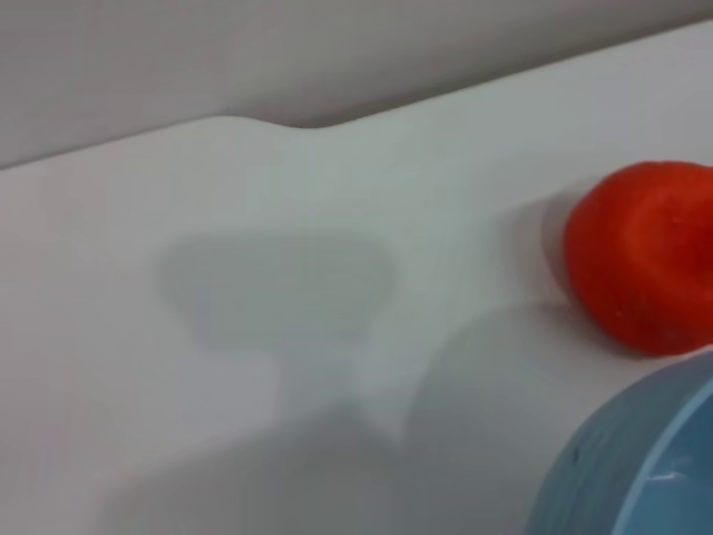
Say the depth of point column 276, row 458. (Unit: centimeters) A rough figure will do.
27 centimeters or so.

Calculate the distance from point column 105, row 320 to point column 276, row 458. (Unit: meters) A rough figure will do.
I'd say 0.09 meters.

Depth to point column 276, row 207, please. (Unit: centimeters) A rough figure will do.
I'd say 32 centimeters.

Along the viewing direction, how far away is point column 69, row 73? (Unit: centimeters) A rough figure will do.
28 centimeters, roughly.

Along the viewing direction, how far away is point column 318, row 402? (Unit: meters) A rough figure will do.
Around 0.28 meters.

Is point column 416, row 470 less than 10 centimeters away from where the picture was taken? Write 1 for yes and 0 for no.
0

